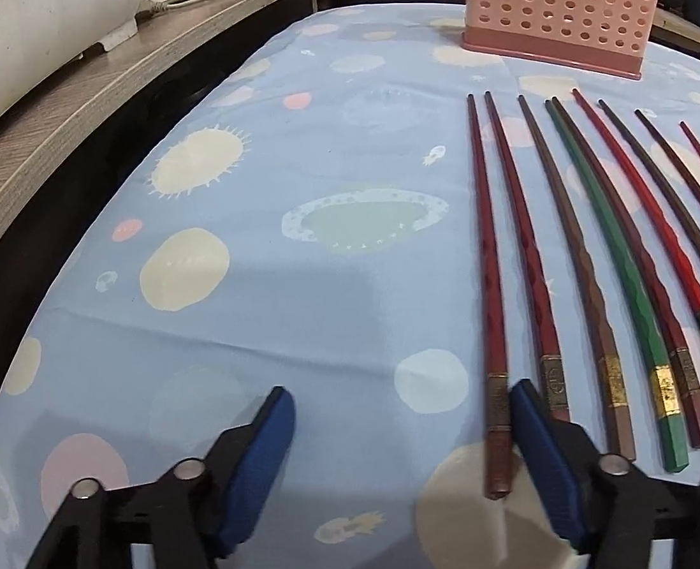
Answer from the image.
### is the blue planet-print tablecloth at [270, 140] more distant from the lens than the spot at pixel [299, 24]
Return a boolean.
false

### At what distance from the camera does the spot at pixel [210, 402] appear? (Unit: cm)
approximately 12.9 cm

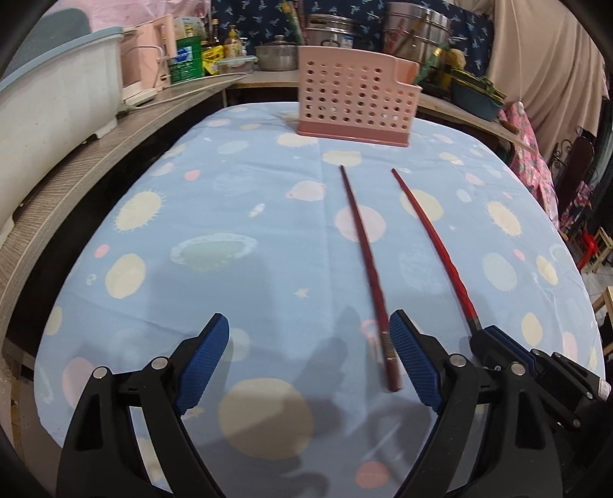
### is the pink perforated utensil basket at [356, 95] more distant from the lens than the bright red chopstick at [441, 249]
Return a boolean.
true

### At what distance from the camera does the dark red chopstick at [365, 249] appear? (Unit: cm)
approximately 18.5 cm

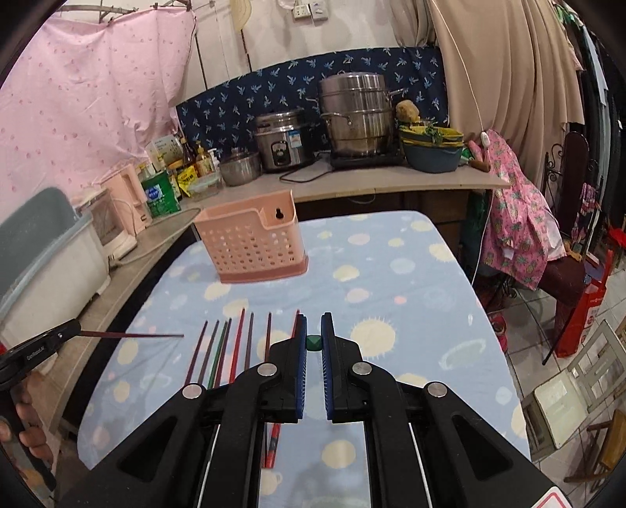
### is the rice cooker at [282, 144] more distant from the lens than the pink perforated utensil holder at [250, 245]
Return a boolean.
true

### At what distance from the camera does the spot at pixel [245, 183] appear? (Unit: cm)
approximately 95.8 cm

